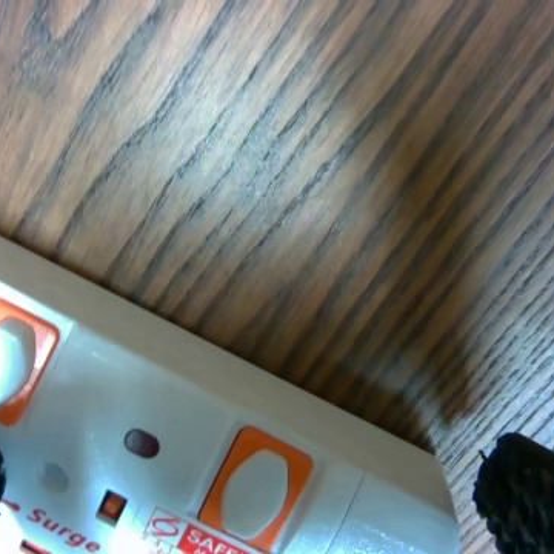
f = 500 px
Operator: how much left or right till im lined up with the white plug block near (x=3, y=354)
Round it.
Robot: left by 2 inches
